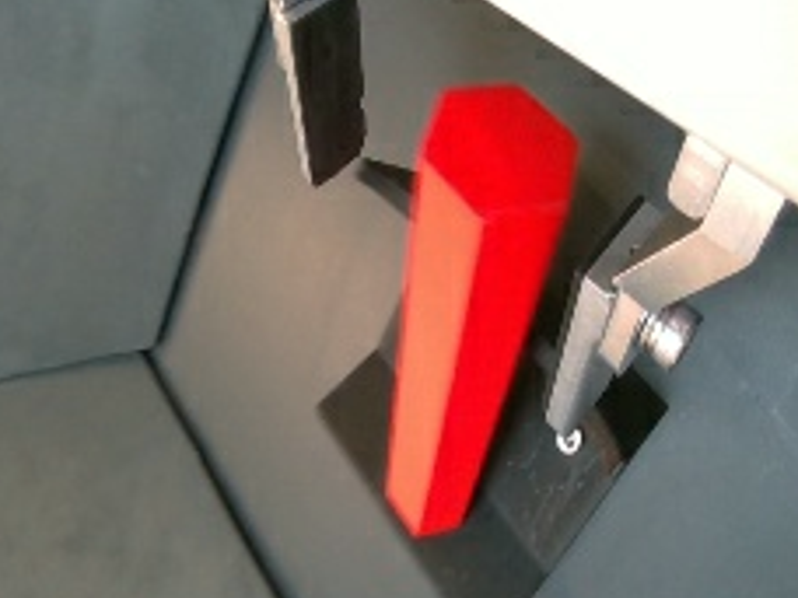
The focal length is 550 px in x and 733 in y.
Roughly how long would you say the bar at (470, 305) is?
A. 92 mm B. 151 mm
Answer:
B.
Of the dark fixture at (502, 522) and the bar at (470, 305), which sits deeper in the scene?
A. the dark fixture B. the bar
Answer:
A.
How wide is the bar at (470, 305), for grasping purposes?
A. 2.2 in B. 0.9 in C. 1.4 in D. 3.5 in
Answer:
C.
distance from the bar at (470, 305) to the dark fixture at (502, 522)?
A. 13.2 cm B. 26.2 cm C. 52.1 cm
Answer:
A.
